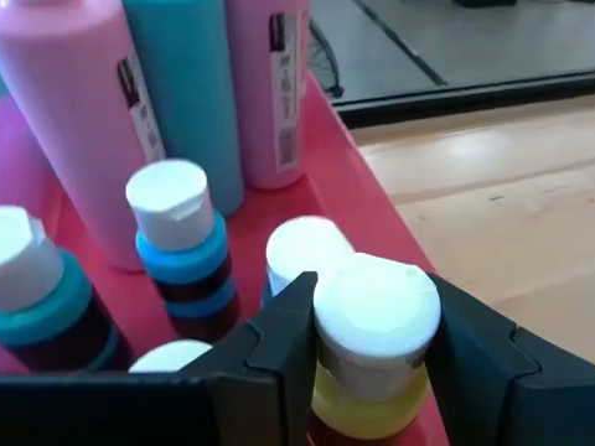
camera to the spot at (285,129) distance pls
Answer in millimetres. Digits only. 249
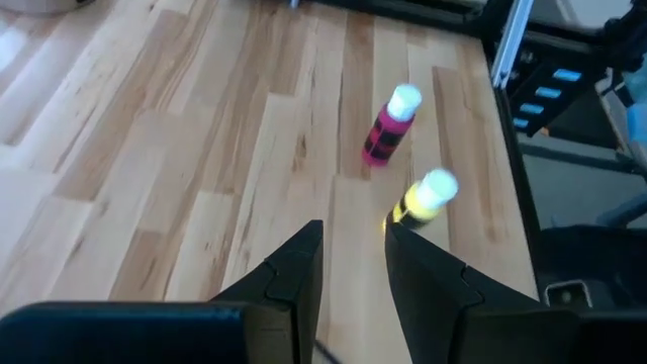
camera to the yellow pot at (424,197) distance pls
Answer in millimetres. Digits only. 266
